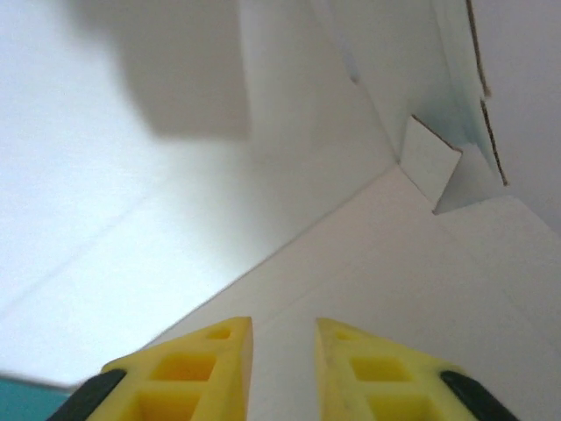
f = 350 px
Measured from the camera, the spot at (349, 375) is 6.3 cm away.
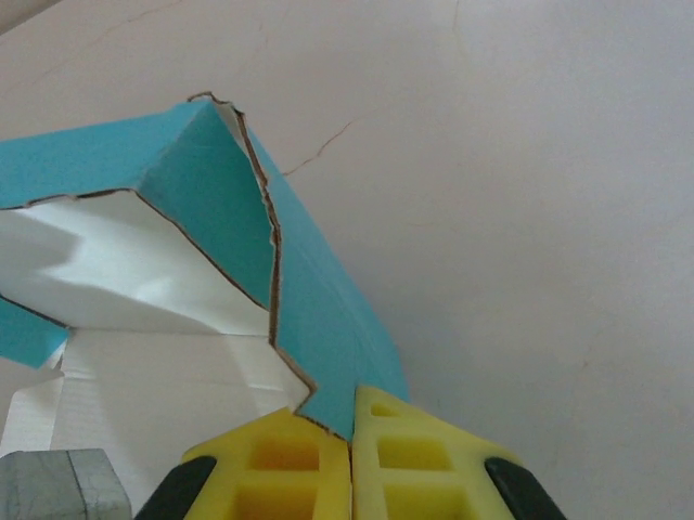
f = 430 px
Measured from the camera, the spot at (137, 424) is 22.0 cm away.
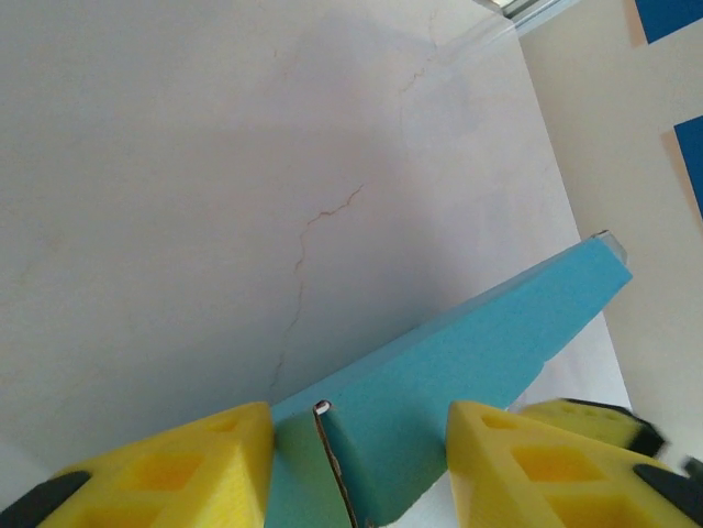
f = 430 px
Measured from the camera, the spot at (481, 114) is 45.8 cm away.
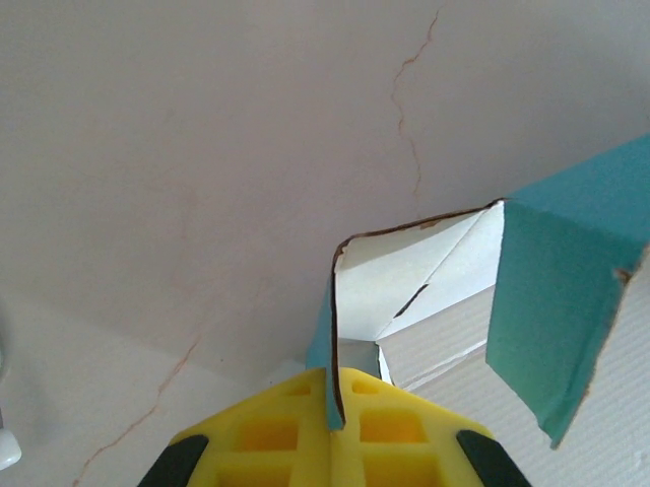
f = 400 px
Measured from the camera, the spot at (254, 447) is 6.8 cm away.
